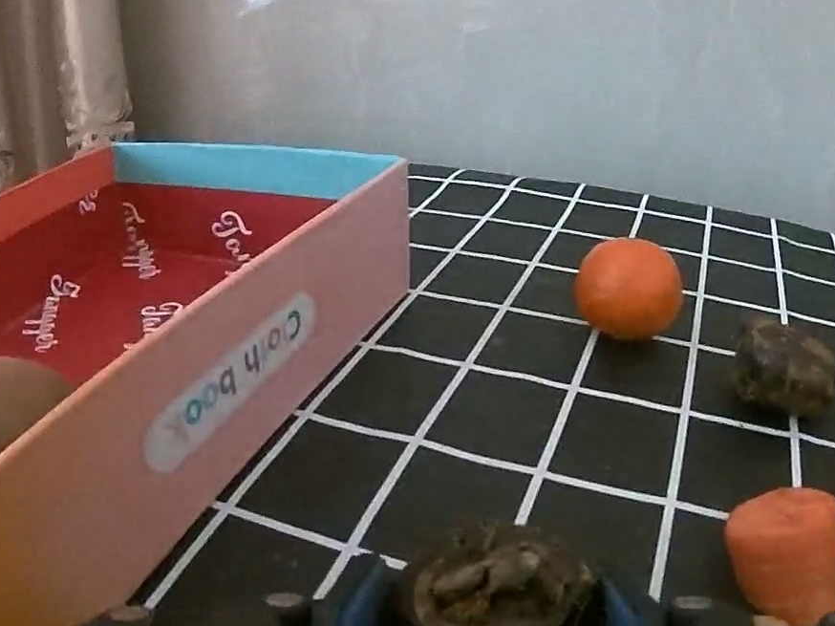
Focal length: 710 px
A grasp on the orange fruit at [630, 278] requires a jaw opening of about 40 mm.
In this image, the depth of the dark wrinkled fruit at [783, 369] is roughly 216 mm.
